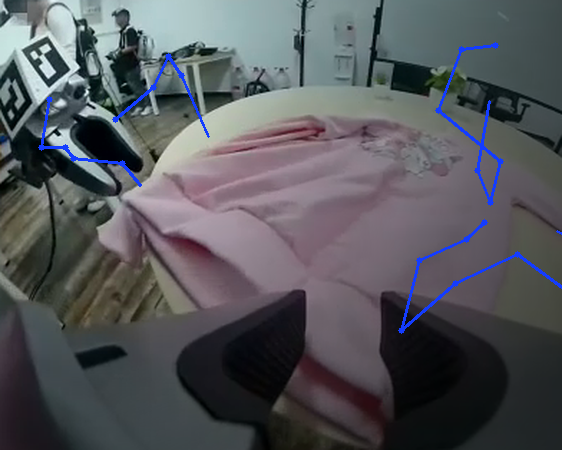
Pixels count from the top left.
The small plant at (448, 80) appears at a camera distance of 40.6 cm.
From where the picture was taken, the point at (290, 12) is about 209.9 cm away.
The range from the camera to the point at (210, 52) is 248.9 cm.
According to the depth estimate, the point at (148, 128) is 258.3 cm from the camera.
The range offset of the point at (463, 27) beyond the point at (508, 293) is 42.9 cm.
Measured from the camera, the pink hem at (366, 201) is 19.2 cm away.
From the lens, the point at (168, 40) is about 288.2 cm away.
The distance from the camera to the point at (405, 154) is 24.2 cm.
